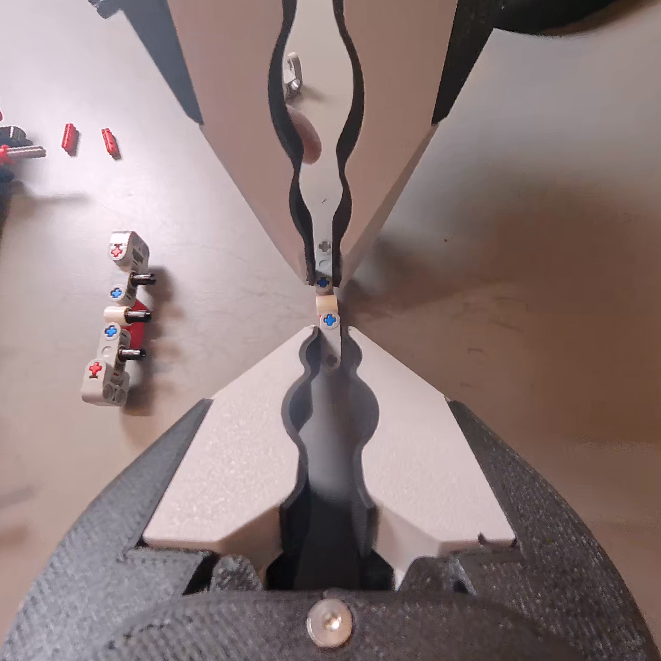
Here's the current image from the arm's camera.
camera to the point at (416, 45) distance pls Roughly 3.7 in from the viewpoint.
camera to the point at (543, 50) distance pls Roughly 8.3 in from the viewpoint.
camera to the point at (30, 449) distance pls Roughly 5.7 in from the viewpoint.
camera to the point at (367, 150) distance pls Roughly 4.3 in from the viewpoint.
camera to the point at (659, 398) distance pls Roughly 5.5 in from the viewpoint.
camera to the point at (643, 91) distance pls Roughly 7.7 in from the viewpoint.
